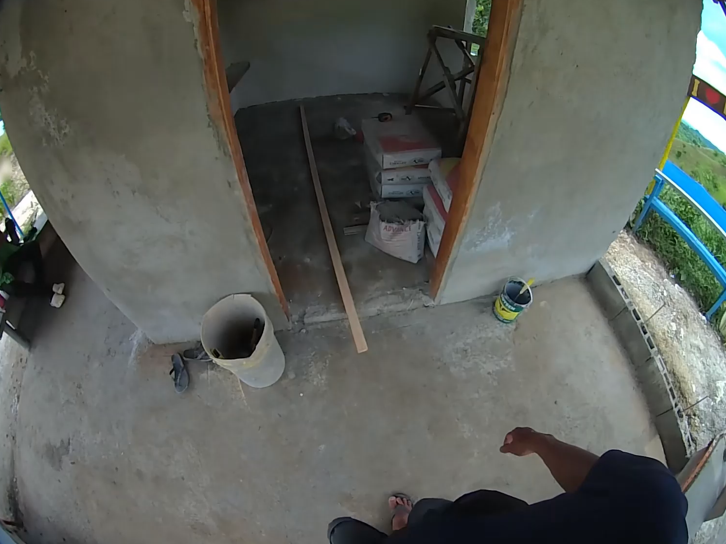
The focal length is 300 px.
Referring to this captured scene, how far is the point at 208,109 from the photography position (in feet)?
2.05

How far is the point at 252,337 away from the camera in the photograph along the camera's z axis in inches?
53.39

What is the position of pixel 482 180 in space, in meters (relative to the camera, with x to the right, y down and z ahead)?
(0.434, -0.334, 0.997)

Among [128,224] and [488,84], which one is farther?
[128,224]

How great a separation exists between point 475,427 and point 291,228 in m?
1.62

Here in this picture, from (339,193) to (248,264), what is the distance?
125.8 cm

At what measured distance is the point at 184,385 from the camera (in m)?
1.30

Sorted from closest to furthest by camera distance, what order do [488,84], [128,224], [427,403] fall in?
[488,84] < [128,224] < [427,403]

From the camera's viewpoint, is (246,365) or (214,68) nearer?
(214,68)

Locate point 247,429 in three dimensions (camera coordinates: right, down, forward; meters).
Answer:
(-0.551, 0.749, 1.213)

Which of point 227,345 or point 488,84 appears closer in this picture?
point 488,84

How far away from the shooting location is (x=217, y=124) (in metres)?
0.68

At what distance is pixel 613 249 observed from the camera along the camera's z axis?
2.15 metres

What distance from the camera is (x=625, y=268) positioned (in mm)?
1956

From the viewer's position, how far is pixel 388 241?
1701 mm

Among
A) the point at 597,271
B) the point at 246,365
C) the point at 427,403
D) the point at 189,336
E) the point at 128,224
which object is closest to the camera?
the point at 128,224

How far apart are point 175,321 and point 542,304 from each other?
212.8cm

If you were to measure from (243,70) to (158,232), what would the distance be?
3562 mm

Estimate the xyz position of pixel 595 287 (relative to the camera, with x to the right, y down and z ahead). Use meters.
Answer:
(1.670, 0.114, 1.680)

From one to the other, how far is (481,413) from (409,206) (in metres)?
1.20

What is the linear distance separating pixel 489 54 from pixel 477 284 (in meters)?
1.17

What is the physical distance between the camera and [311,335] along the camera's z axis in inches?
60.59

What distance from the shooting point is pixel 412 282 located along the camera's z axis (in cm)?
166.9
